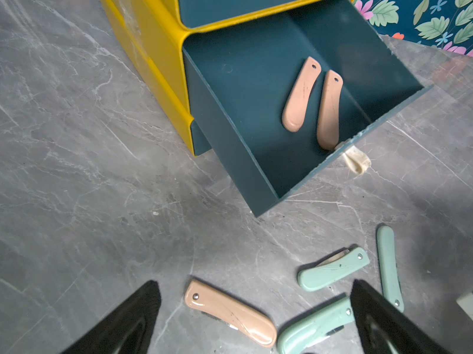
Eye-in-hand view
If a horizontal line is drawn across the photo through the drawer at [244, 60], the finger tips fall below it.
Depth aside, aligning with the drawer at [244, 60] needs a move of 1.6 centimeters to the left and 9.8 centimeters up.
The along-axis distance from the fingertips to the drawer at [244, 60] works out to 18.1 centimeters.
